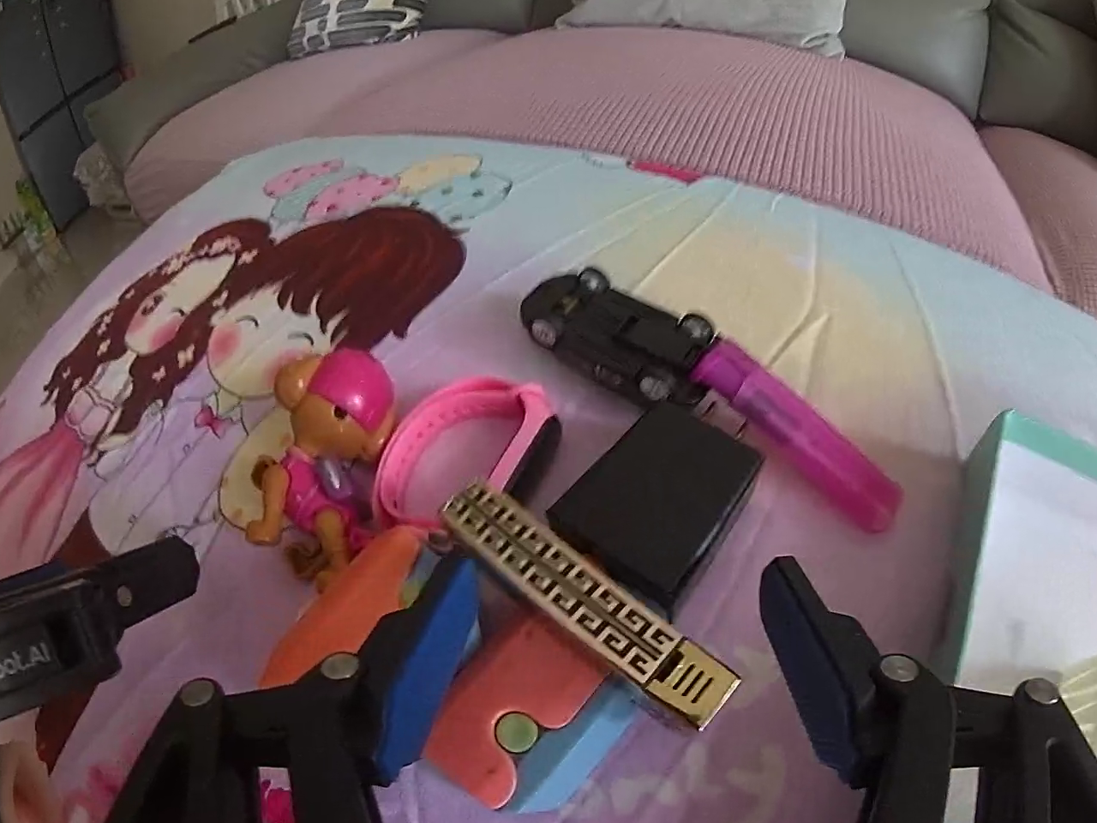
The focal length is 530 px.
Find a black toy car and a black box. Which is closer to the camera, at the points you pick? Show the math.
Black toy car: at (613, 332), depth ≈ 17.6 cm
Black box: at (655, 499), depth ≈ 13.7 cm
Compare the depths: 13.7 < 17.6
Closer: black box
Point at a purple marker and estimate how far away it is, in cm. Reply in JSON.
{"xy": [792, 436], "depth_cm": 15.6}
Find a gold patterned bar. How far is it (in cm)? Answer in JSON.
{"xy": [592, 603], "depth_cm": 11.2}
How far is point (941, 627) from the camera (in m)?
0.129
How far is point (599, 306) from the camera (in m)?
0.185
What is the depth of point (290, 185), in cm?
31.1
